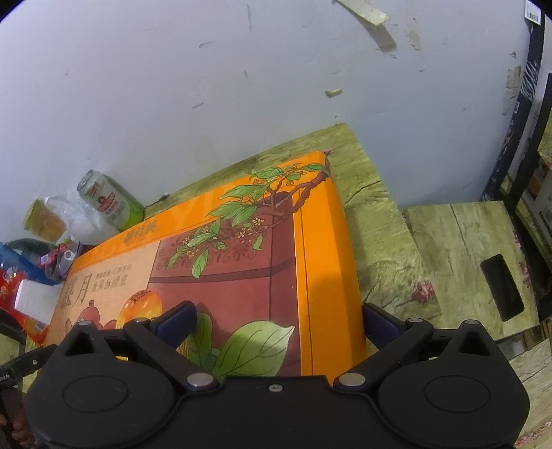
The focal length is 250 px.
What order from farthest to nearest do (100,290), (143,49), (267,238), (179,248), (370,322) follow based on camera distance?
(143,49) → (100,290) → (179,248) → (267,238) → (370,322)

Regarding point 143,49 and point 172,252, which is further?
point 143,49

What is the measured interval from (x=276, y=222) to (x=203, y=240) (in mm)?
57

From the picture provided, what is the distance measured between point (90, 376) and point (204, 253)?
0.125m

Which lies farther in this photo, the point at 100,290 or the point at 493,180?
the point at 493,180

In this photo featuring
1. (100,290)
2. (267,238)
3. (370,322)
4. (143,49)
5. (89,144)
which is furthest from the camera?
(89,144)

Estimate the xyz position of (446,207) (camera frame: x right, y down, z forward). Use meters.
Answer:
(0.477, -0.099, 0.616)

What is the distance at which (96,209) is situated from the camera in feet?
1.459

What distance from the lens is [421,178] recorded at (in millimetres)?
584

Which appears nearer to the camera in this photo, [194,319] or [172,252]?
[194,319]

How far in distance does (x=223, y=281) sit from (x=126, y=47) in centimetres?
40.1

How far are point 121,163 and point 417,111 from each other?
2.017 feet

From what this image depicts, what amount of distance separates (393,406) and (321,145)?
0.444m

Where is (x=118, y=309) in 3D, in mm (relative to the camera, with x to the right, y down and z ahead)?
(-132, 56, 181)

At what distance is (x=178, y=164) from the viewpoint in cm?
47.9

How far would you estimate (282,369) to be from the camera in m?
0.110

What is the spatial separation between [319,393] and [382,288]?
249 millimetres

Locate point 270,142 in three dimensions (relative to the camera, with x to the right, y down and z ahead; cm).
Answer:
(-1.3, -19.0, 47.1)

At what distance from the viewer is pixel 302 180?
16.7cm

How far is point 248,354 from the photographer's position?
120mm

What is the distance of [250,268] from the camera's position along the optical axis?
147 mm

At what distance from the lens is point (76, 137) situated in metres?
0.365

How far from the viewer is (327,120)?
0.440 metres
